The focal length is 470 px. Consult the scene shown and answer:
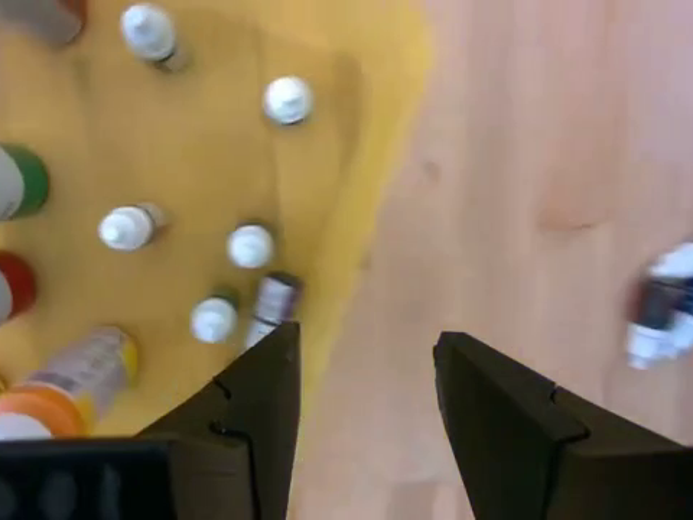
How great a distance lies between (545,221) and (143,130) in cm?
20.4

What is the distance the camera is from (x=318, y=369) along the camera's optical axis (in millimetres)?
248

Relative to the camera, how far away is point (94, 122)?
0.695 ft

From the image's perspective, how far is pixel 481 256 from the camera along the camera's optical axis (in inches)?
9.69

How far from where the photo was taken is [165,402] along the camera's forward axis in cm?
24.2

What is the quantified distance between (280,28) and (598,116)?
163mm

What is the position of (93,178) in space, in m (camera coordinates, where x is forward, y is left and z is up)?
(0.217, 0.120, 0.039)

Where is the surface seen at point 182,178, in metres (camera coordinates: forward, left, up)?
(0.221, 0.079, 0.039)

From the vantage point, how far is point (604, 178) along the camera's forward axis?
245 millimetres

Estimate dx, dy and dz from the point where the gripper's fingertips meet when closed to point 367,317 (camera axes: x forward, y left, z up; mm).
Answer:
(136, -4, -10)

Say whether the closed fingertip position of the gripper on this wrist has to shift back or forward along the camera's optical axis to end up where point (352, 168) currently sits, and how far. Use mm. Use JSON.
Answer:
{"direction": "forward", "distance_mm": 120}

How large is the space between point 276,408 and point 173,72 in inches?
7.48

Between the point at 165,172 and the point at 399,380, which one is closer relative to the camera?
the point at 165,172

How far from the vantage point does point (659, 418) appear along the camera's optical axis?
0.278 m

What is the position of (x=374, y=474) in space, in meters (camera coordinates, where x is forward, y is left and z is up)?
(0.265, -0.016, -0.122)

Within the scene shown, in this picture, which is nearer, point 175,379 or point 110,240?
point 110,240

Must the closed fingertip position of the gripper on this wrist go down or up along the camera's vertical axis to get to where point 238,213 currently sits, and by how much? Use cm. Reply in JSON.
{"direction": "up", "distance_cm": 4.3}

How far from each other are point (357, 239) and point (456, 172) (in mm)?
60

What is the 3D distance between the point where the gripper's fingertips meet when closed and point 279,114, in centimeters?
11.6

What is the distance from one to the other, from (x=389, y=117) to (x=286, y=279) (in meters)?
0.092

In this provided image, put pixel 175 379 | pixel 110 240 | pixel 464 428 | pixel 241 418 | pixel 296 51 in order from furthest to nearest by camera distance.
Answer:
pixel 175 379, pixel 296 51, pixel 110 240, pixel 464 428, pixel 241 418

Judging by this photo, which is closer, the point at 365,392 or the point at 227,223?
the point at 227,223

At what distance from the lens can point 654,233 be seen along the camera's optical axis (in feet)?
0.835

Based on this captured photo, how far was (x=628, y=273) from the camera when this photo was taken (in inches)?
10.13

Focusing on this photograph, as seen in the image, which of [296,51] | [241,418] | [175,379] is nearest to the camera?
[241,418]

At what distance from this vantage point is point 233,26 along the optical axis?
8.30 inches

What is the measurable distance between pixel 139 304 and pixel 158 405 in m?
0.056
